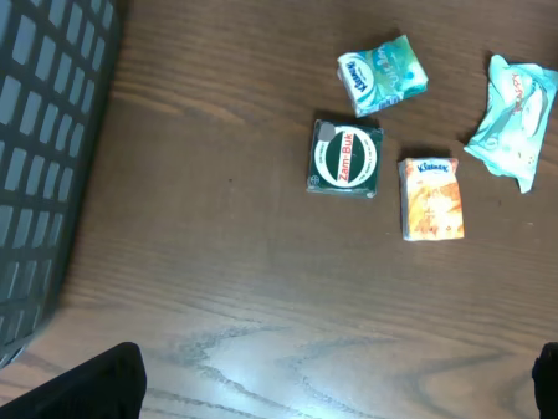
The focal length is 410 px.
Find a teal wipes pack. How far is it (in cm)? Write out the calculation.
Position in the image: (505, 144)
Edge pixels: (496, 174), (529, 63)
Size in pixels = √((529 - 496)² + (174 - 63)²) = 116 px
Physical size ≈ 11.5 cm
Distance = focal length · physical size / size in pixels = 410 · 11.5 / 116 = 40.6 cm
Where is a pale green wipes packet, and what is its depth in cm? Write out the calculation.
Position in the image: (380, 72)
Edge pixels: (347, 88), (416, 59)
Size in pixels = √((416 - 347)² + (88 - 59)²) = 75 px
Physical size ≈ 6.9 cm
Distance = focal length · physical size / size in pixels = 410 · 6.9 / 75 = 37.7 cm
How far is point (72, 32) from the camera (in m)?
0.277
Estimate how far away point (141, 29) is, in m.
0.375
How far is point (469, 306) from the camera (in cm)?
38.7
